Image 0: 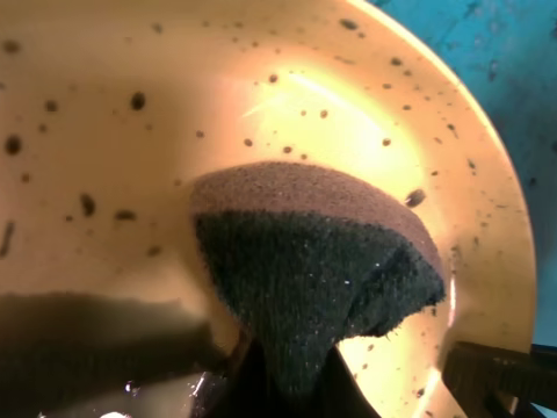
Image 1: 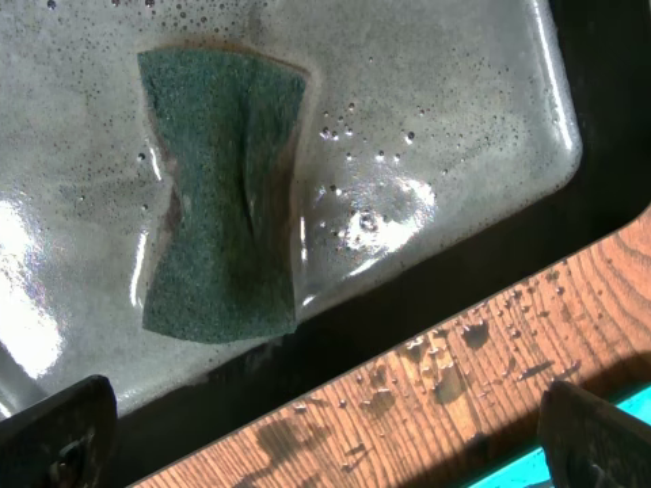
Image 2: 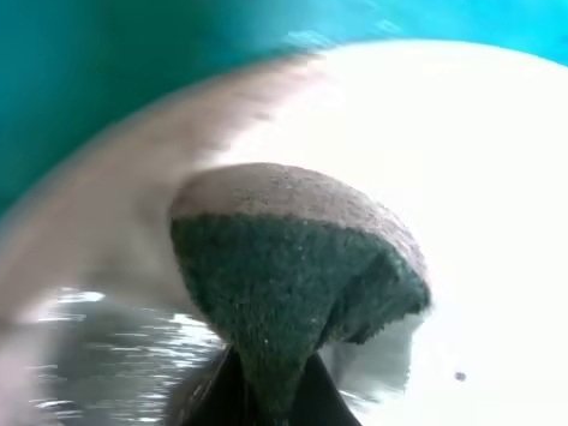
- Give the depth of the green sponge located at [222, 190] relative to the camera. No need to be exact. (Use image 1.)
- 0.13 m
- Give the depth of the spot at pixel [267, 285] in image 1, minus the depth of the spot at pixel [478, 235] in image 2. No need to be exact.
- 0.05 m
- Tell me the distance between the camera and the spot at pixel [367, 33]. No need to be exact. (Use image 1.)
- 0.15 m
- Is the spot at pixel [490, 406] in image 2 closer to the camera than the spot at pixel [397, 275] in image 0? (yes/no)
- no
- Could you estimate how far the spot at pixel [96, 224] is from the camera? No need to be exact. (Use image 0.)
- 0.08 m
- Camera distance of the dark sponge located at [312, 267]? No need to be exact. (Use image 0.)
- 0.07 m
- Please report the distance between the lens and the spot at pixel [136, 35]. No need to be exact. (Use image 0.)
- 0.07 m
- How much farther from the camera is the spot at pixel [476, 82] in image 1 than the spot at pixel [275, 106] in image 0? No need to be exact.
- 0.08 m
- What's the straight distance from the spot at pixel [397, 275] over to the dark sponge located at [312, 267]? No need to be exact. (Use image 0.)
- 0.02 m
